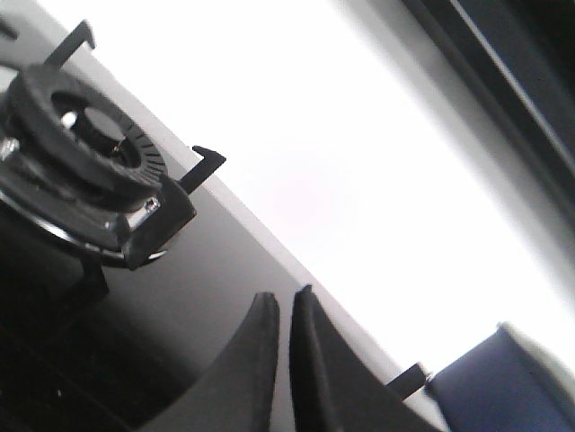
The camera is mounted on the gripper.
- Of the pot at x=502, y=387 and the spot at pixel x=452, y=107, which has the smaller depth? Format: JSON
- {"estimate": "pot at x=502, y=387"}
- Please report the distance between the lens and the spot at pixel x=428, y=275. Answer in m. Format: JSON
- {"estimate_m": 0.642}
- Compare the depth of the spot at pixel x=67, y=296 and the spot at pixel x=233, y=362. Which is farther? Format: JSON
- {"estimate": "spot at pixel x=67, y=296"}
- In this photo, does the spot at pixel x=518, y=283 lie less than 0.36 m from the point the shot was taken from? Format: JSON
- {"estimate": false}
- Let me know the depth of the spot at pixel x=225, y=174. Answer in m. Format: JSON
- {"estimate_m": 0.576}
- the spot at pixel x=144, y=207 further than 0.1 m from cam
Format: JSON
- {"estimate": true}
